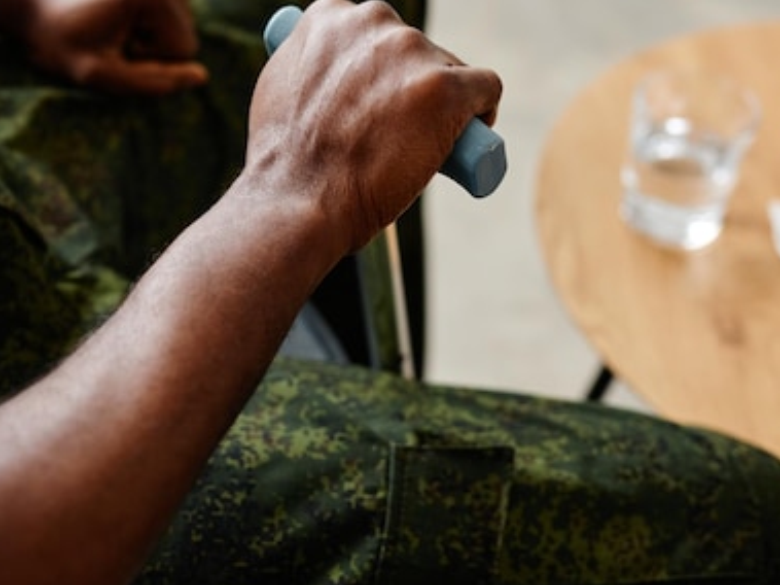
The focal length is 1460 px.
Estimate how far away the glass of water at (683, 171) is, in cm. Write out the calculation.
Opposite edges: (690, 70), (690, 249)
Actual size ≈ 13.5 cm
Size in the image = 249 - 70 = 179 px
Depth = focal length · actual size / size in the image = 1460 · 13.5 / 179 = 110.1 cm
